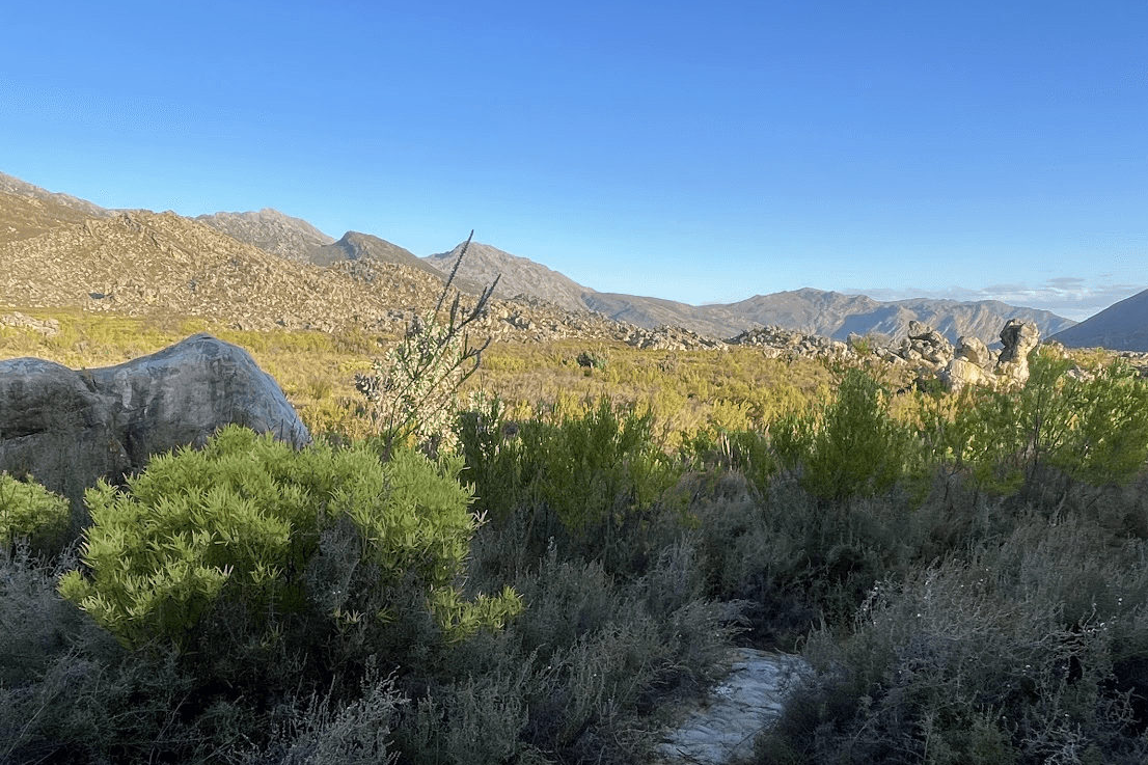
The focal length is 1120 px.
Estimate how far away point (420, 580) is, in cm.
497.5
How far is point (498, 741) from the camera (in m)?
4.469
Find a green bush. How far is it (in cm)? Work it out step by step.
Position in the image: (280, 555)
Edge pixels: (84, 546), (512, 595)
Size in pixels = √((512 − 84)² + (595 − 546)²) = 431 px
Physical size ≈ 182.8 cm
Depth = focal length × physical size ÷ size in pixels = 1120 × 182.8 ÷ 431 = 475.0 cm
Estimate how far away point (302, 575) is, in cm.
477.2
